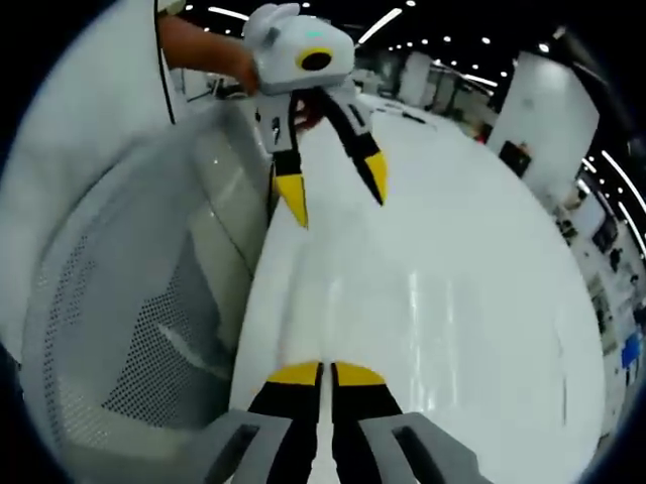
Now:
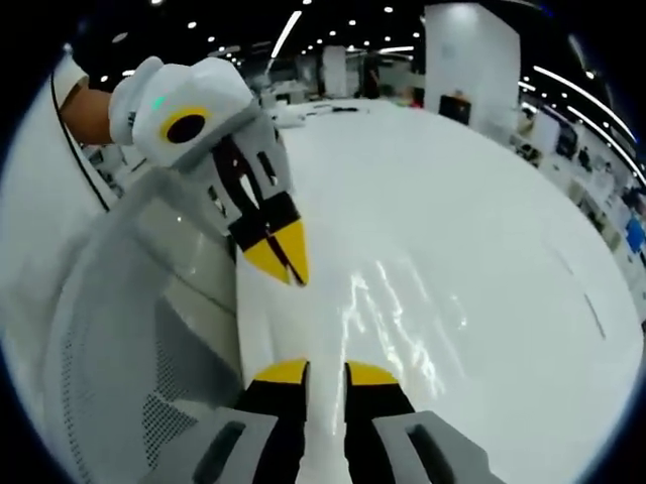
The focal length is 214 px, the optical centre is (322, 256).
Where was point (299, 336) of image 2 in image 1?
[318, 309]
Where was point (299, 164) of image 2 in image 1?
hidden
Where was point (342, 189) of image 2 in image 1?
[397, 189]
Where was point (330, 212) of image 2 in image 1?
[381, 205]
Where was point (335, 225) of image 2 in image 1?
[382, 218]
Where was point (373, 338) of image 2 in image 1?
[388, 336]
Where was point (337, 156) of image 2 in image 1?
[399, 158]
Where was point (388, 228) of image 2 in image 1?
[429, 240]
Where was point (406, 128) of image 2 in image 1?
[467, 157]
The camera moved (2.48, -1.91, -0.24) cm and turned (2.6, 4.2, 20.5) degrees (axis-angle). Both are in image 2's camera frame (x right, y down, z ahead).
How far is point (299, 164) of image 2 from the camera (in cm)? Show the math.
Match in image 1: hidden, so can't triangulate
Estimated depth ≈ 47.7 cm
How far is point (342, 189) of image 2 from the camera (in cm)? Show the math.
Match in image 1: (397, 189)
Lens distortion: too large to triangulate
Estimated depth ≈ 38.9 cm
